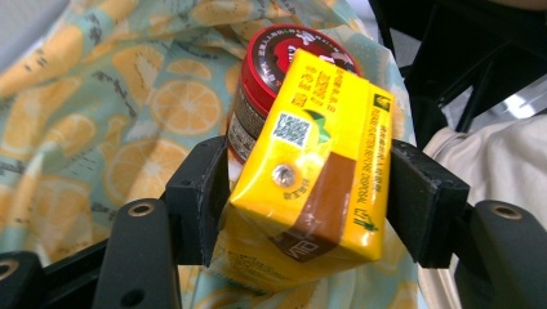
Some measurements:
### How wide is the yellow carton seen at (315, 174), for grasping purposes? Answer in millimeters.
Approximately 39 millimeters.

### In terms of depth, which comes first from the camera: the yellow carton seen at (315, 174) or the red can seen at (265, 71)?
The yellow carton.

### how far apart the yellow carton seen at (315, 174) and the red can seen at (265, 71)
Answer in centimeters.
Approximately 7.8 centimeters.

